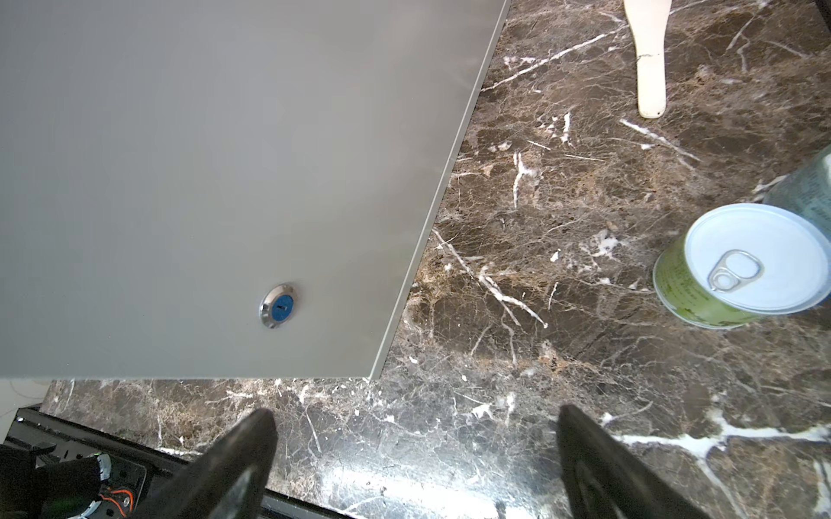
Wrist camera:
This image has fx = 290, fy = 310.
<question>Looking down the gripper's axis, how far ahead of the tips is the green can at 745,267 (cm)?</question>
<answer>Approx. 11.2 cm</answer>
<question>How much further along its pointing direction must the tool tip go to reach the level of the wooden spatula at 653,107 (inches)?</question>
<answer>Approx. 11.2 in</answer>
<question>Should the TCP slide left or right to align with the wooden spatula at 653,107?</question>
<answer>Right</answer>
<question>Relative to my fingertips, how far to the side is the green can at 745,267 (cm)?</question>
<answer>Right by 23.0 cm</answer>
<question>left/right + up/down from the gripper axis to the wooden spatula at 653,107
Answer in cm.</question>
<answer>Right by 26.1 cm, up by 8.2 cm</answer>
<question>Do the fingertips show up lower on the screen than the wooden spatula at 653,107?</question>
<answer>Yes</answer>
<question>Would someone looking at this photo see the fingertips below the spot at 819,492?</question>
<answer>No</answer>
